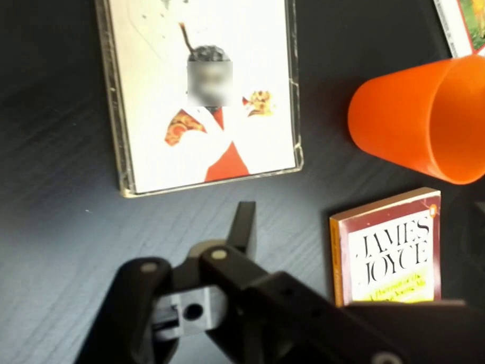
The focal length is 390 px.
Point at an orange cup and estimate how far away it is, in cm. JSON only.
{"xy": [428, 115], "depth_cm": 21.1}
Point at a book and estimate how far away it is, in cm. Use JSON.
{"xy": [386, 232], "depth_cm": 31.0}
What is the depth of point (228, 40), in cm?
23.2
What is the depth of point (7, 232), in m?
0.20
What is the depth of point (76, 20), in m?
0.20
